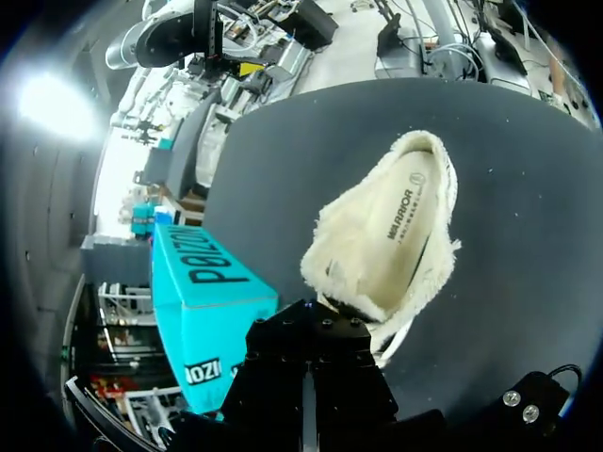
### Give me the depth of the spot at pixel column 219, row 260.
14.1 in

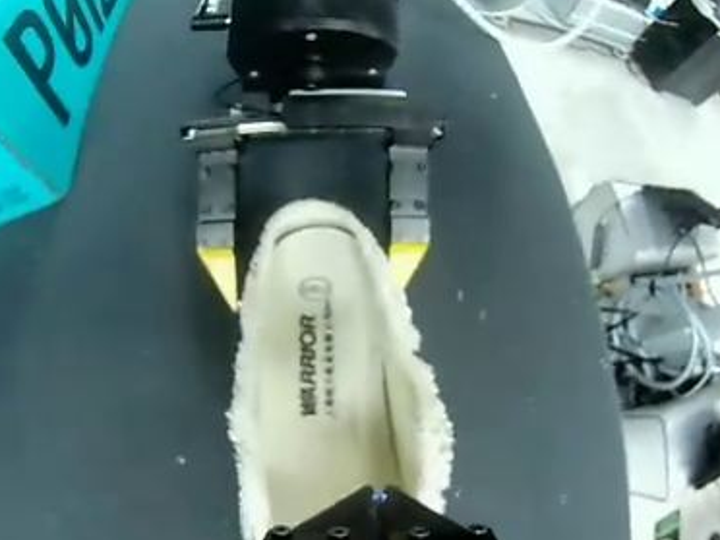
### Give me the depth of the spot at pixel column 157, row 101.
10.7 in

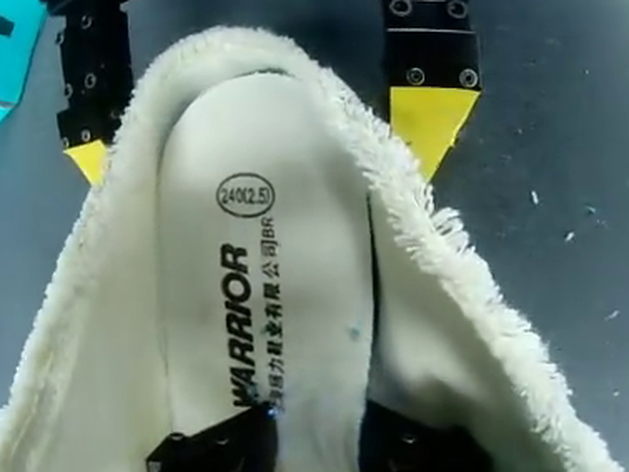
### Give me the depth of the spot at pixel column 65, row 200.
5.2 in

